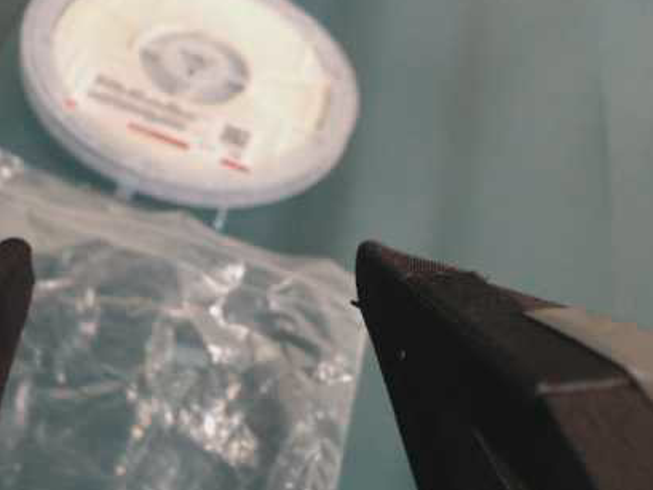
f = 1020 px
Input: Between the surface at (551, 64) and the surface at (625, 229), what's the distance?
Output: It comes to 10.5 centimeters.
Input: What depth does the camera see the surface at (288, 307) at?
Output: Close to 38.4 centimeters.
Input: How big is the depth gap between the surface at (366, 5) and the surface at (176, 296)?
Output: I'd say 14.2 centimeters.
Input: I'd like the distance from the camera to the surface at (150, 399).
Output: The depth is 34.2 centimeters.
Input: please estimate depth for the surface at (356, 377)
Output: It's about 37.9 centimeters away.
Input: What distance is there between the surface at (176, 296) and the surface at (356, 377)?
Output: I get 7.3 centimeters.
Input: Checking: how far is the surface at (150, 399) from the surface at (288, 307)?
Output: About 6.8 centimeters apart.
